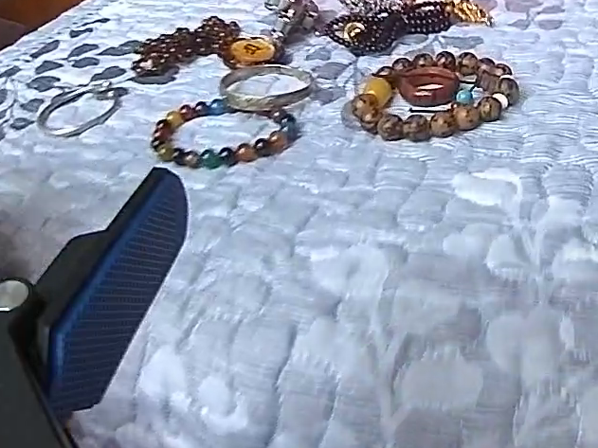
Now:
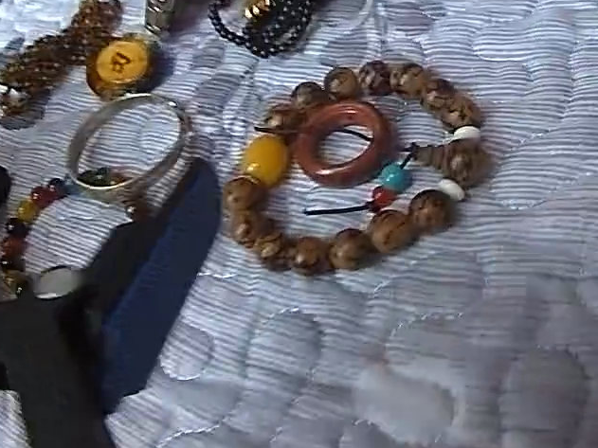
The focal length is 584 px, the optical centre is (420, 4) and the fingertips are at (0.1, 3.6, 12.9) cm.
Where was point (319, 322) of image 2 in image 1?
[423, 159]
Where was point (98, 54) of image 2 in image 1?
[230, 44]
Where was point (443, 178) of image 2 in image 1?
[497, 93]
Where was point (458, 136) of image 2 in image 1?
[502, 78]
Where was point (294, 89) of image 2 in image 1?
[395, 59]
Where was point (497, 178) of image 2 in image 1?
[524, 102]
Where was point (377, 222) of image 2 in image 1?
[461, 106]
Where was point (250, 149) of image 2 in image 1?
[367, 86]
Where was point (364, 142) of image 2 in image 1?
[443, 84]
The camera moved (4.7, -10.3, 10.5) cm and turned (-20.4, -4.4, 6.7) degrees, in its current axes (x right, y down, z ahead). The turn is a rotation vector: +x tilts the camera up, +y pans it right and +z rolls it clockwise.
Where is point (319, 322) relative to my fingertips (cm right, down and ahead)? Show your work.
In image 1: (423, 159)
Lens distortion: too large to triangulate
Depth by eye: about 13.0 cm
Right of the camera: about -2.5 cm
Down from the camera: about 8.0 cm
Offset = (right, down, depth) - fingertips = (-2.5, 8.0, 13.0) - (0.1, 3.6, 12.9) = (-2.6, 4.4, 0.1) cm
If I closed now, would that point be between the fingertips? no
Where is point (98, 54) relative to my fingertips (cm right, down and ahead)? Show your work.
In image 1: (230, 44)
Lens distortion: noticeable, but triangulation still works here
Without the rotation = (230, 44) rotated by (20.4, 4.4, -6.7) degrees = (267, -147)
Shift in y = -147 - 54 = -201 px
Pixels from centre = -147 - 4 = -151 px
Depth = (focal length * move down - pixels from centre * move ahead) / shift = (584 * (-10.3) - (-151) * 10.5) / (-201) = (-6015.2 - (-1585.5)) / (-201) = -4429.7 / (-201) = 22.0 cm
Right of the camera: about -13.7 cm
Down from the camera: about 2.1 cm
Offset = (right, down, depth) - fingertips = (-13.7, 2.1, 22.0) - (0.1, 3.6, 12.9) = (-13.8, -1.5, 9.1) cm
If I closed now, would that point be between the fingertips? no
